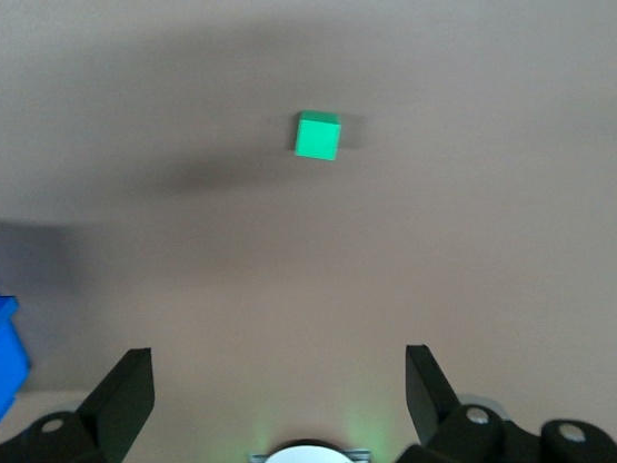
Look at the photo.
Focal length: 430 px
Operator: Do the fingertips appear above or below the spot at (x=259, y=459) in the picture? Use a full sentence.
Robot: The fingertips appear above the spot at (x=259, y=459) in the picture.
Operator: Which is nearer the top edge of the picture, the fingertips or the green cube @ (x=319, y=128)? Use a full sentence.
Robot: The green cube @ (x=319, y=128) is closer to the top edge than the fingertips.
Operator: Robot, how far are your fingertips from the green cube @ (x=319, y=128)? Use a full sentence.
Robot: The distance separating the green cube @ (x=319, y=128) from the fingertips is 26.8 cm.
